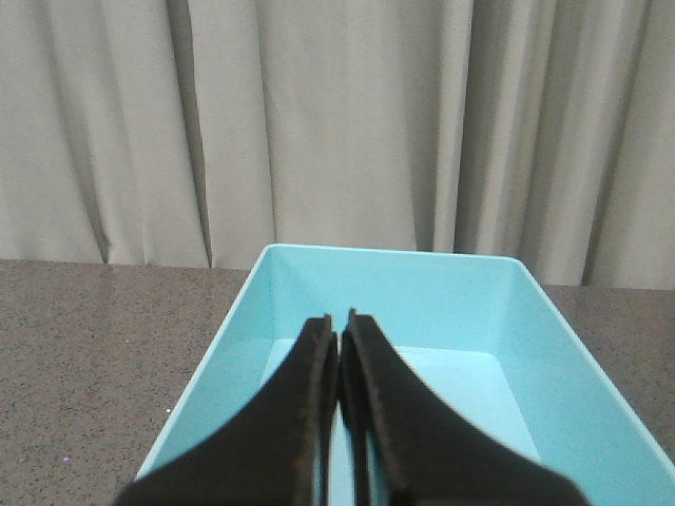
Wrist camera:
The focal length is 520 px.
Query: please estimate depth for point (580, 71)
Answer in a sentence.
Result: Measured from the camera, point (580, 71) is 606 millimeters away.
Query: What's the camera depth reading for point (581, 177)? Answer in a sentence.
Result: The range from the camera to point (581, 177) is 634 millimeters.
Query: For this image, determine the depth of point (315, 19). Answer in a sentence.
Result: The distance from the camera to point (315, 19) is 579 millimeters.
